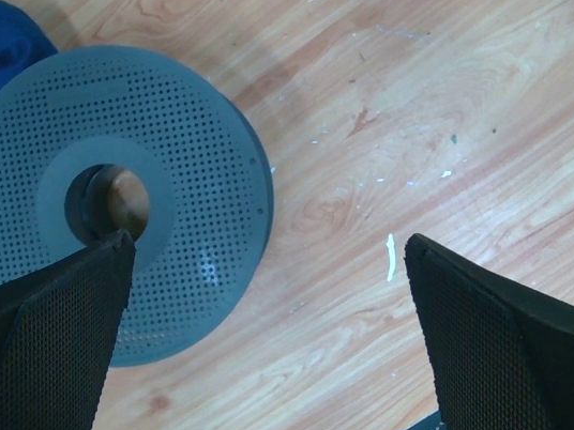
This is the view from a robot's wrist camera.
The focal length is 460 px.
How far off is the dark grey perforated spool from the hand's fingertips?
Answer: 17.6 cm.
